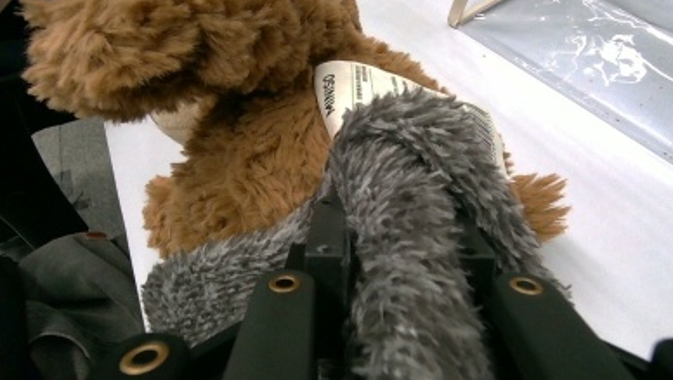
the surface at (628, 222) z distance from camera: 18.9cm
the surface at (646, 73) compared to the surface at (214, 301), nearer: The surface at (214, 301)
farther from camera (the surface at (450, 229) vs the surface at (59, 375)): The surface at (59, 375)
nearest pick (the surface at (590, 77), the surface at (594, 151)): The surface at (594, 151)
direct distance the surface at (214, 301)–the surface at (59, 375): 25.1cm
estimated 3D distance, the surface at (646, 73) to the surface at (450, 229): 26.3cm
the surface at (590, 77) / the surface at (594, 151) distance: 6.9cm
